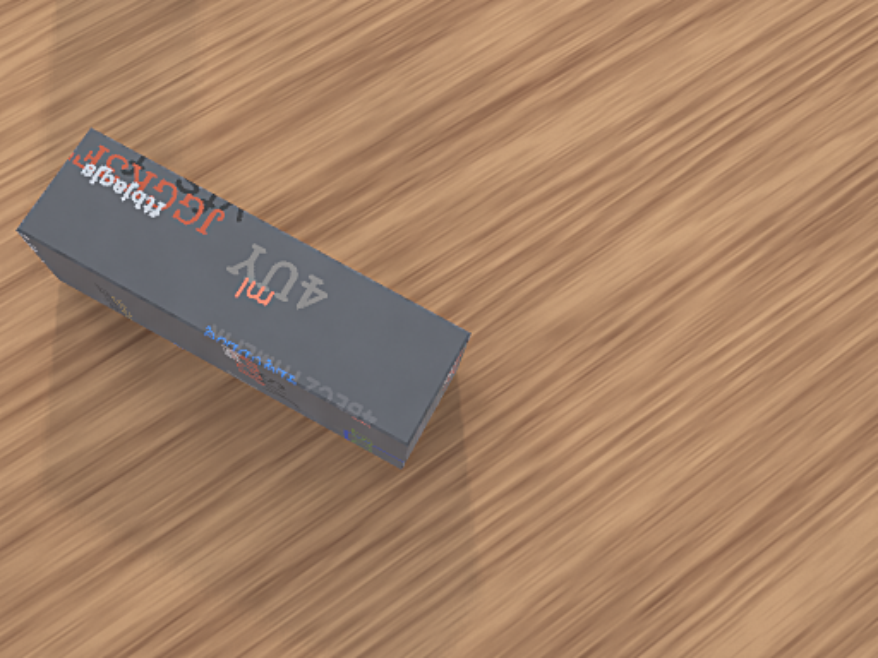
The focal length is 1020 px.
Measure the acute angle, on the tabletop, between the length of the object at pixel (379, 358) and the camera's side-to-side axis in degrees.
28 deg
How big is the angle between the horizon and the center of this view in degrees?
73 deg
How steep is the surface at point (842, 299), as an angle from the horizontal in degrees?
0 deg
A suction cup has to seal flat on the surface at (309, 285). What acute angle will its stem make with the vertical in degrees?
0 deg
